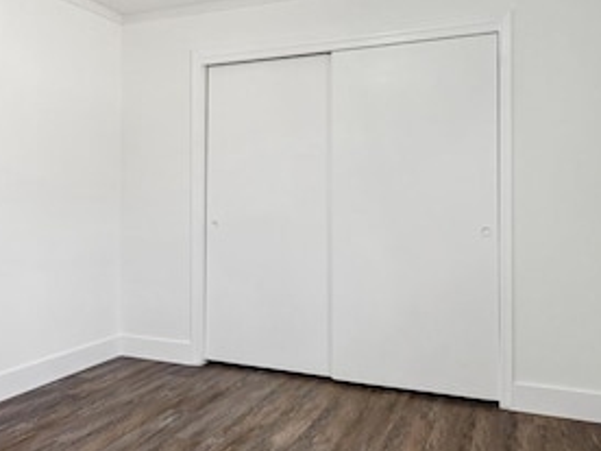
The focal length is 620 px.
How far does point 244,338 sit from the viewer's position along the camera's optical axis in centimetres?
419

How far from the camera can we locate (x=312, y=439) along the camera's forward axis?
3.05m

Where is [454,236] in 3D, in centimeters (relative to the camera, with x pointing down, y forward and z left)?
(5, 373, -81)

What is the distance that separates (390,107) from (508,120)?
622mm

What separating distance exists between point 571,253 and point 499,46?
1.15 m

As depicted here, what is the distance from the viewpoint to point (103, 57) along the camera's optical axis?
162 inches

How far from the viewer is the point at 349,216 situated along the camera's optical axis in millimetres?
3896

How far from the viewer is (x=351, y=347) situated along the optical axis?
3929mm

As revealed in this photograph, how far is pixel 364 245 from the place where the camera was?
3873 millimetres

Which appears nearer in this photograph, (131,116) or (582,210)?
(582,210)

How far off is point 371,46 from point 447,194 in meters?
0.98

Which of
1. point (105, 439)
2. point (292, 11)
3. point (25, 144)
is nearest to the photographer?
point (105, 439)

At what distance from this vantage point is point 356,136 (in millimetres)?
3870

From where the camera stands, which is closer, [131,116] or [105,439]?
[105,439]

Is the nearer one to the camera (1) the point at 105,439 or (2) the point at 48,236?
(1) the point at 105,439

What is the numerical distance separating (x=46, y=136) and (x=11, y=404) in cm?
156

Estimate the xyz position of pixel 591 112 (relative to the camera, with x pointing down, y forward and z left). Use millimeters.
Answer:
(-583, 3485, -1418)

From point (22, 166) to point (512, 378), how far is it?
2934 millimetres

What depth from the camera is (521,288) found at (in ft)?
11.9

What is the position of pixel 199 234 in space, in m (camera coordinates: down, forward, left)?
(0.06, 4.20, 0.71)

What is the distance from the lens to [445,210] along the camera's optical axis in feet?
12.3

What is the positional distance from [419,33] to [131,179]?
6.88 feet

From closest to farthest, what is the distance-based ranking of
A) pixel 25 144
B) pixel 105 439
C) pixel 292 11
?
pixel 105 439, pixel 25 144, pixel 292 11
